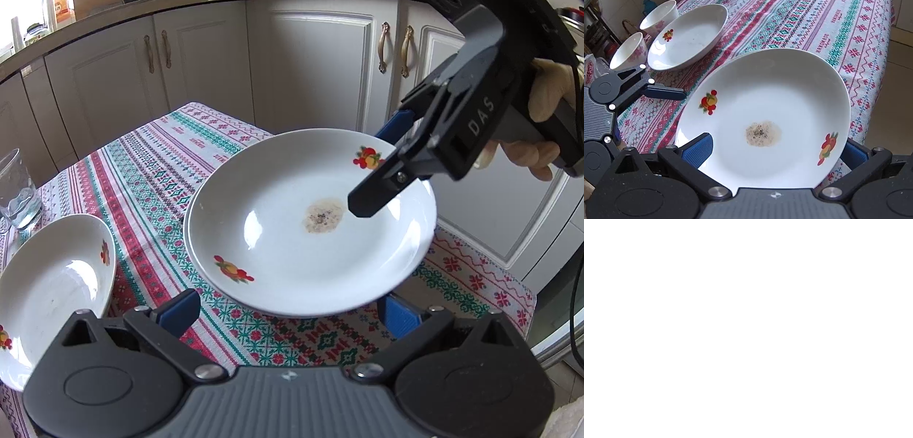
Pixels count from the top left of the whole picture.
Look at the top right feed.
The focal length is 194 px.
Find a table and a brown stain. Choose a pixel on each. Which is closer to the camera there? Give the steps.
Table: at (808, 12), depth ≈ 31.7 cm
Brown stain: at (762, 134), depth ≈ 19.9 cm
Depths: 19.9 < 31.7
Answer: brown stain
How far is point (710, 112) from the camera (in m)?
0.22
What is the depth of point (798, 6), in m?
0.33
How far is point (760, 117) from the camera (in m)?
0.21
